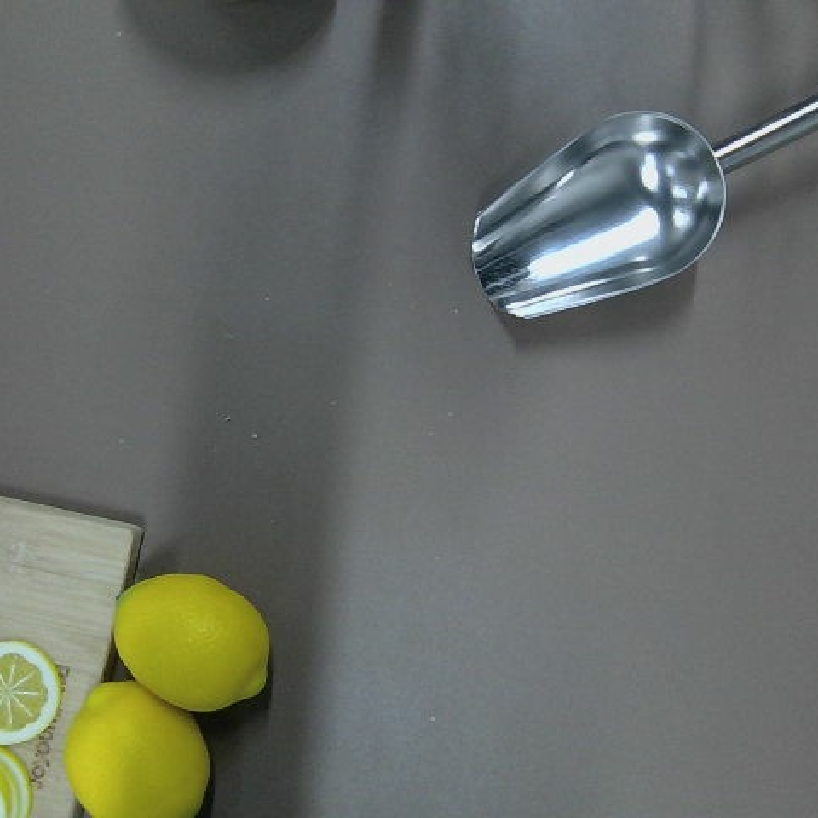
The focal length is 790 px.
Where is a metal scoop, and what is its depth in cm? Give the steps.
Position in the image: (619, 212)
Endpoints: (631, 112), (710, 241)
Span in pixels = √((710 - 631)² + (241 - 112)²) = 151 px
Physical span ≈ 8.7 cm
Depth = focal length · physical span / span in pixels = 790 · 8.7 / 151 = 45.5 cm
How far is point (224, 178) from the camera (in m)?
0.485
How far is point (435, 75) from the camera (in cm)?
49.1
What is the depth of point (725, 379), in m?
0.486
